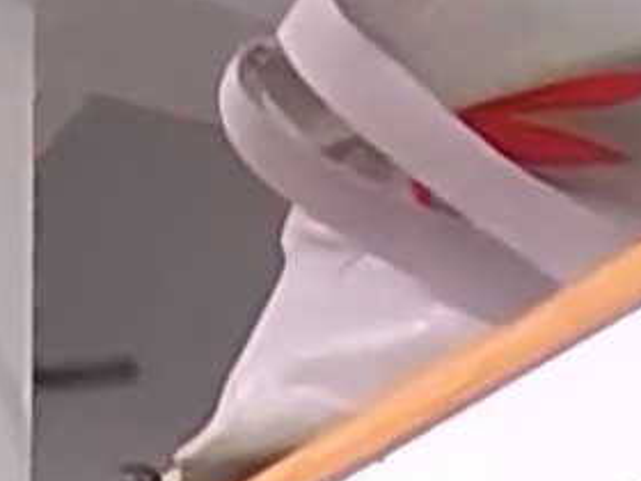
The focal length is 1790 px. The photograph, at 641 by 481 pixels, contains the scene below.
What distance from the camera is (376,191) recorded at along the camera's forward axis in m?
0.519

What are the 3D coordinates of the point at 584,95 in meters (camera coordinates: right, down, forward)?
(0.081, -0.044, 0.553)

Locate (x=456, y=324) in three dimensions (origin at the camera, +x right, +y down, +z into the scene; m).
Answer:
(0.041, 0.025, 0.548)

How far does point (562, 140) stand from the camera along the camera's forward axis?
1.860 ft

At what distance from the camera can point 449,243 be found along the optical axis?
1.719 feet

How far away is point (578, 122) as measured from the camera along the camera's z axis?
1.842 feet

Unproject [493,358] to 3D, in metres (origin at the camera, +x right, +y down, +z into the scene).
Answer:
(0.045, 0.030, 0.464)

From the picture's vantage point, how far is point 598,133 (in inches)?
22.16

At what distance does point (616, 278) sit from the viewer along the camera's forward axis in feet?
1.368

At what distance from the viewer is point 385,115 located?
49.9 centimetres

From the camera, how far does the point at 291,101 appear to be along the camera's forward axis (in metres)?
0.507

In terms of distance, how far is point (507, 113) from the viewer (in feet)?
1.828
